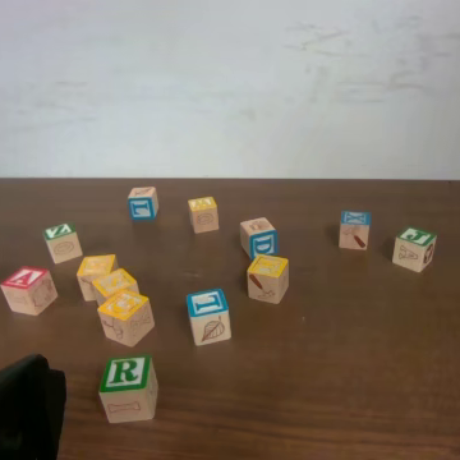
Operator: Which way is the block at (x=127, y=391), left or right of the gripper jaws?
Robot: left
Operator: Which way is the cube at (x=27, y=288), left or right of the gripper jaws?
Robot: left
Operator: Moving forward 60cm along where it's aimed, does the hand stay short of the cube at (x=27, y=288)? Return a boolean.
Robot: false
